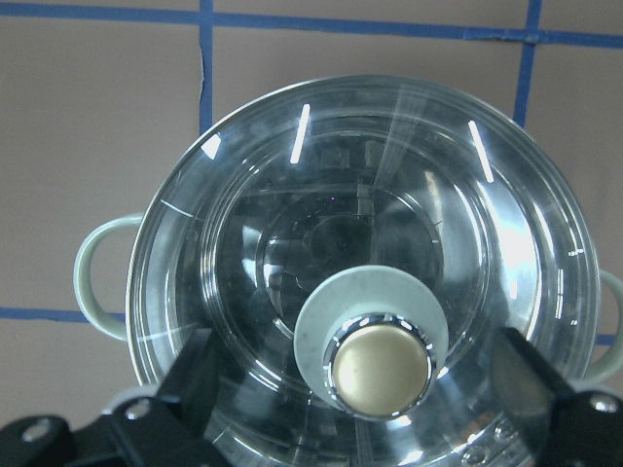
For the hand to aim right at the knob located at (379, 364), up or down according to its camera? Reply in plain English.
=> Go down.
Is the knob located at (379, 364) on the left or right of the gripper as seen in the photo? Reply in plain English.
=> Right, as far as I can tell.
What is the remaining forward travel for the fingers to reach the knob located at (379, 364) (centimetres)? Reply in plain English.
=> Looks like 1.5 centimetres.
